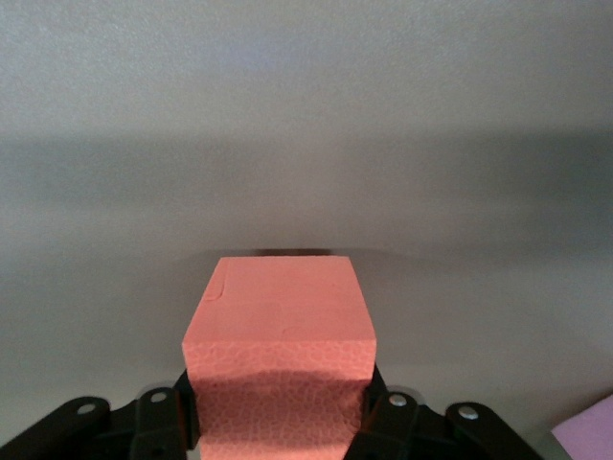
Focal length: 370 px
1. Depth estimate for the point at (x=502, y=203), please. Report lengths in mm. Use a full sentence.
The photo places the point at (x=502, y=203) at a depth of 179mm.
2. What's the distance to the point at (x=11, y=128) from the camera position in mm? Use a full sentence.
From where the picture was taken, the point at (x=11, y=128) is about 165mm away.
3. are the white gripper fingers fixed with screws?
Screws yes, but the fingers are black
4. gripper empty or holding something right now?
Holding something
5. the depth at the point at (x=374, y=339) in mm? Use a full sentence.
Judging by eye, the point at (x=374, y=339) is 113mm from the camera.
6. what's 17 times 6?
17 times 6 is 102.
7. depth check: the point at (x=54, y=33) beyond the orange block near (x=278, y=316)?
yep
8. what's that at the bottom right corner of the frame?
It's a flat-looking purple object, only partly in view.
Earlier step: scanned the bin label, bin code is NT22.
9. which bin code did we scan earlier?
NT22
